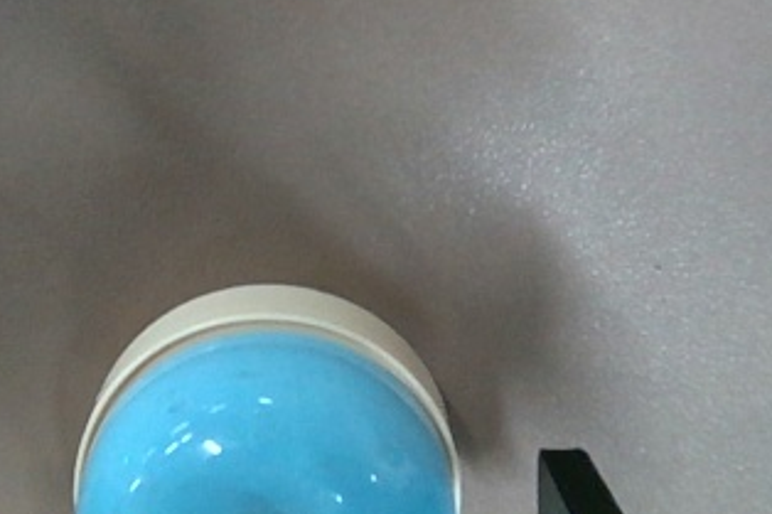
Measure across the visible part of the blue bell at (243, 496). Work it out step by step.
True size: about 5.5 cm
Edge pixels: (72, 496), (458, 496)
Apparent size = 458 - 72 = 386 px
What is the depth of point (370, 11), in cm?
15.4
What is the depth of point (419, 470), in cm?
13.0
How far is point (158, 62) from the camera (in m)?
0.15
